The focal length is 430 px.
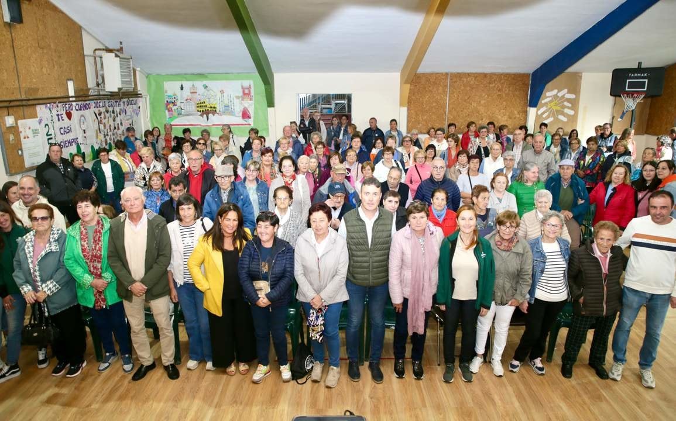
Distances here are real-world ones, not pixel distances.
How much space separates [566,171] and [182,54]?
772cm

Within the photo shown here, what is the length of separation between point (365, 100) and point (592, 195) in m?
6.59

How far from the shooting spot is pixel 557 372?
368 cm

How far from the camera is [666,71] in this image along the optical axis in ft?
34.0

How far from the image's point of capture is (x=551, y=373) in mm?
3674

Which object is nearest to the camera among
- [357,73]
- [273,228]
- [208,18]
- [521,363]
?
[273,228]

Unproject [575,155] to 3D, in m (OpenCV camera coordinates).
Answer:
(4.36, -1.02, 7.96)

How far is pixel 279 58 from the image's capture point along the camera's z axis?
953cm

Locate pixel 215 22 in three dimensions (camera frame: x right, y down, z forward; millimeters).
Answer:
(-2139, -3291, 7578)

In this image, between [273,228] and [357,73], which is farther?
[357,73]

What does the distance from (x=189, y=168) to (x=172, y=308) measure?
1.86 meters

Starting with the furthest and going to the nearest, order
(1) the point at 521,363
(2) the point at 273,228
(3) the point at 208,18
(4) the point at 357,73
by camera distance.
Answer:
(4) the point at 357,73
(3) the point at 208,18
(1) the point at 521,363
(2) the point at 273,228

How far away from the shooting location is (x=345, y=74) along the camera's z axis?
34.9 feet

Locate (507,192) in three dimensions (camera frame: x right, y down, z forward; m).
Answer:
(1.75, -0.18, 4.46)

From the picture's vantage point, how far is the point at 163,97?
411 inches

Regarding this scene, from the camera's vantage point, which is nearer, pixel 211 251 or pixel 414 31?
pixel 211 251

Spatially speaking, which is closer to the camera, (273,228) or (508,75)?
(273,228)

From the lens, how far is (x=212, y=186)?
4918 mm

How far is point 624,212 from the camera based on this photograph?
4770 millimetres

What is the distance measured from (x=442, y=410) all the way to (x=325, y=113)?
364 inches

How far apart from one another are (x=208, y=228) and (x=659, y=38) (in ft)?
30.7

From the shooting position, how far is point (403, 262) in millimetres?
3312

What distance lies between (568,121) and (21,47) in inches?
454
